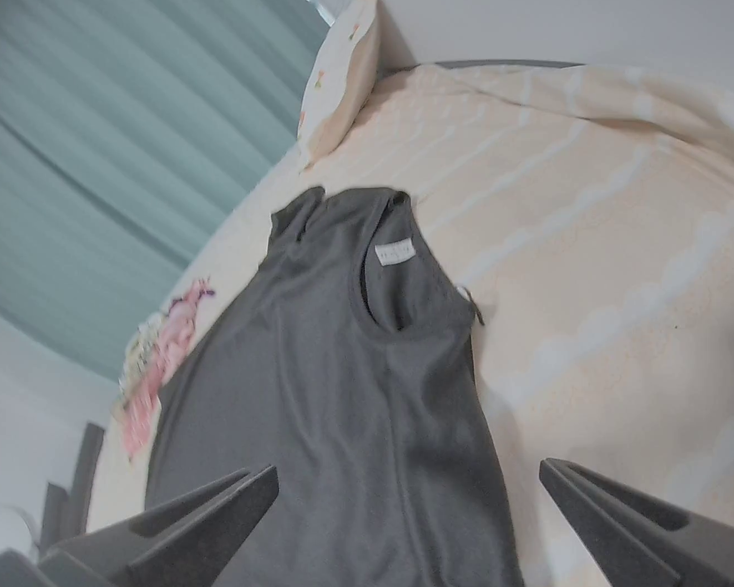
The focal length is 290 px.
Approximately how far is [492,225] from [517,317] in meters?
0.084

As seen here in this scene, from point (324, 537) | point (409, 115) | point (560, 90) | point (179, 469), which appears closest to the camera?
point (324, 537)

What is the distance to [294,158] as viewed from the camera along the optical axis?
35.80 inches

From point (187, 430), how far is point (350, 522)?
35.0 cm

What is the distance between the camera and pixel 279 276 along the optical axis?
1.204ft

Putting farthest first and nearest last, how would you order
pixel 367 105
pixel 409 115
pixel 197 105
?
pixel 197 105 → pixel 367 105 → pixel 409 115

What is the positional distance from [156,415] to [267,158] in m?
1.432

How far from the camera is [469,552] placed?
3.21 inches

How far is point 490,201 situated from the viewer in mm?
213

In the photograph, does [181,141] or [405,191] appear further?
[181,141]

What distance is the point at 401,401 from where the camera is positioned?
139 mm

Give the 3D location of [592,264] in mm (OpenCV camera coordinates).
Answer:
(121, -18, 128)

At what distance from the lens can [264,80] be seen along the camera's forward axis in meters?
1.282

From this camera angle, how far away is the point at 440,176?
28.6 cm

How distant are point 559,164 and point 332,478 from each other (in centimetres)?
27.7

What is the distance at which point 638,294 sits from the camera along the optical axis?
10.3 centimetres

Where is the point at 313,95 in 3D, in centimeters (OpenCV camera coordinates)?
(-13.1, -45.9, 60.1)

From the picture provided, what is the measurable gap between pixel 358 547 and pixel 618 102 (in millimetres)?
338

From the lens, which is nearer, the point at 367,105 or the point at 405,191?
the point at 405,191

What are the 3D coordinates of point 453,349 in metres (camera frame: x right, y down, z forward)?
(0.045, 0.029, 0.144)

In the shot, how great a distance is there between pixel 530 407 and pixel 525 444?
0.017 meters

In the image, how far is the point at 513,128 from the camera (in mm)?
254

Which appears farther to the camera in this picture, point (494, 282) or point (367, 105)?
point (367, 105)
